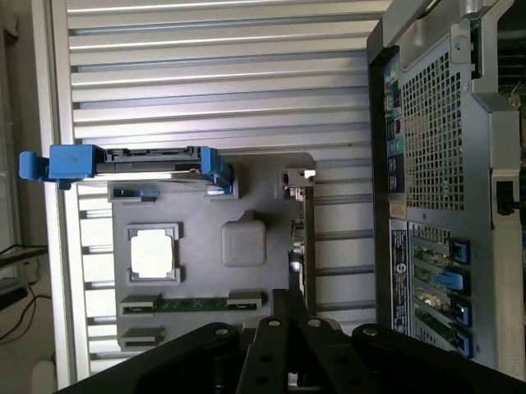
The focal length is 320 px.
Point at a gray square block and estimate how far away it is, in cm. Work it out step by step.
Position in the image: (243, 243)
Endpoints: (244, 222), (244, 266)
Size in pixels = 266 − 222 = 44 px
Real size ≈ 2.9 cm
Distance = focal length × real size ÷ size in pixels = 320 × 2.9 ÷ 44 = 21.1 cm
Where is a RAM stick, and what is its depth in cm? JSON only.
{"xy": [193, 303], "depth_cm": 33.9}
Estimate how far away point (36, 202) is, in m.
1.250
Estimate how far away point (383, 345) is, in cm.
9.3
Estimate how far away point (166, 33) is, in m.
0.352
